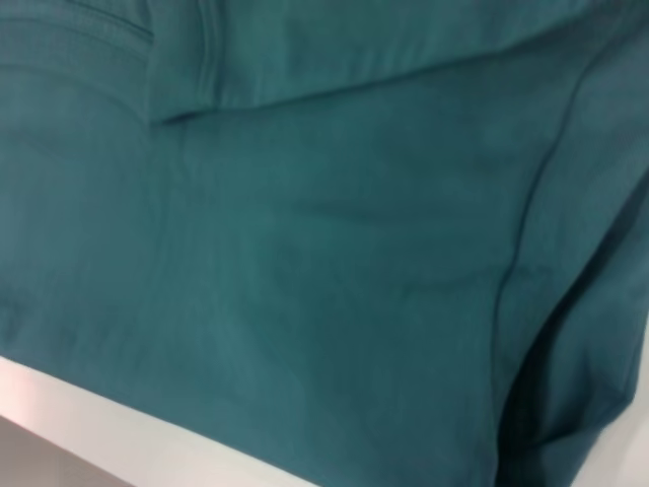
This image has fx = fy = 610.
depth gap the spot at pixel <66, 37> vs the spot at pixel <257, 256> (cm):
4
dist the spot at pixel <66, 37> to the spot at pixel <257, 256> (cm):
14
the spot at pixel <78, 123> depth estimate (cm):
28
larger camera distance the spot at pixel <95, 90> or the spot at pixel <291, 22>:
spot at pixel <95, 90>
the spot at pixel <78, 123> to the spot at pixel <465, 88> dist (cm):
17
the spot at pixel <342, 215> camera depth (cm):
22
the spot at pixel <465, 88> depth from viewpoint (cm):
20
